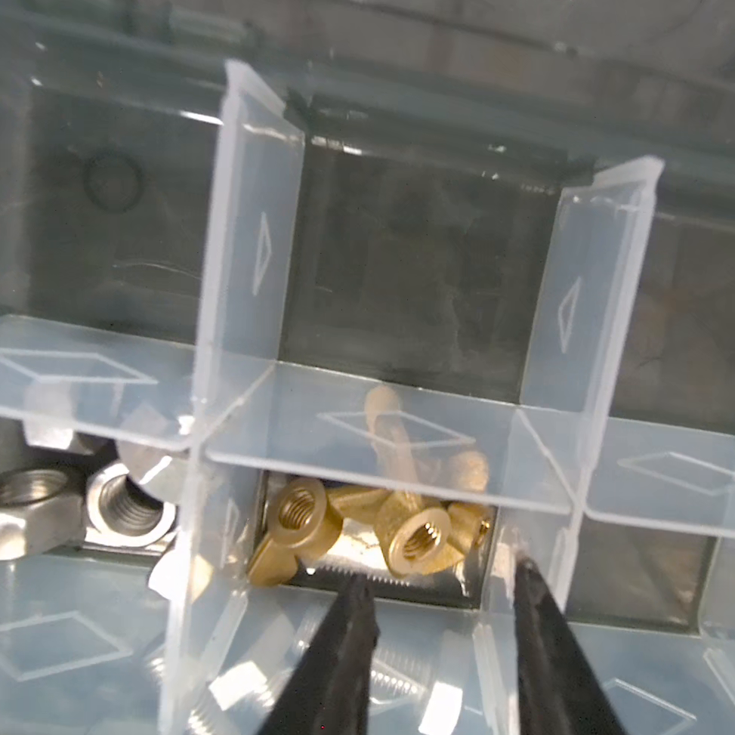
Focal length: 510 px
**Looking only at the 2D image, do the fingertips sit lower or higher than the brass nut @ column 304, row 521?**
In the 2D image, the fingertips appear lower than the brass nut @ column 304, row 521.

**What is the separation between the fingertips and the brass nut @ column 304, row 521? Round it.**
About 6 cm straight-line.

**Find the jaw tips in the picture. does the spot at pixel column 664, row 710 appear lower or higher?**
The spot at pixel column 664, row 710 is lower in the picture.

